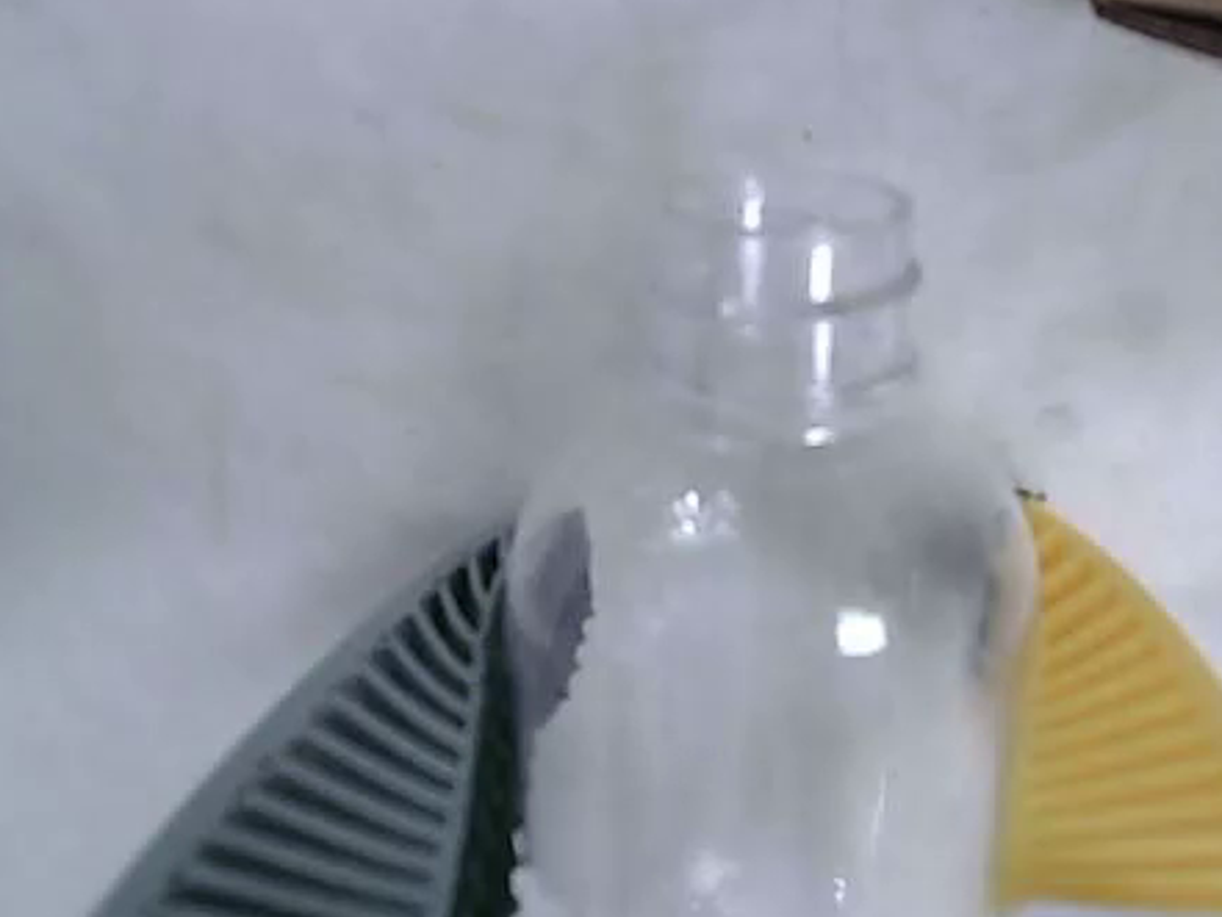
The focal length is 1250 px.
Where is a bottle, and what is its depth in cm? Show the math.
Pixel: (768, 574)
Opposite edges: (508, 591), (1032, 591)
Size in pixels = 1032 - 508 = 524 px
Real size ≈ 5.7 cm
Distance = focal length * real size / size in pixels = 1250 * 5.7 / 524 = 13.6 cm
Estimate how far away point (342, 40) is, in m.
0.113
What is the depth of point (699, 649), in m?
0.125
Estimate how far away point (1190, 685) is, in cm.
12.4
